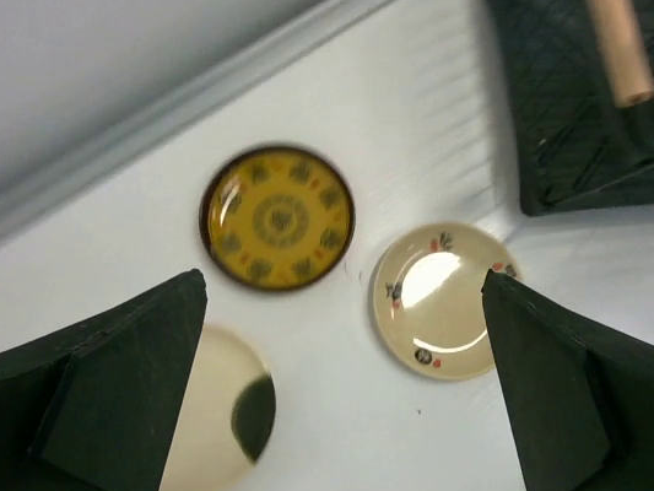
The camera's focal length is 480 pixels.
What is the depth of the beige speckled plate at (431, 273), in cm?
47.1
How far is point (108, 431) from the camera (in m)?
0.094
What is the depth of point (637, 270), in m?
0.503
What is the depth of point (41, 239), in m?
0.459
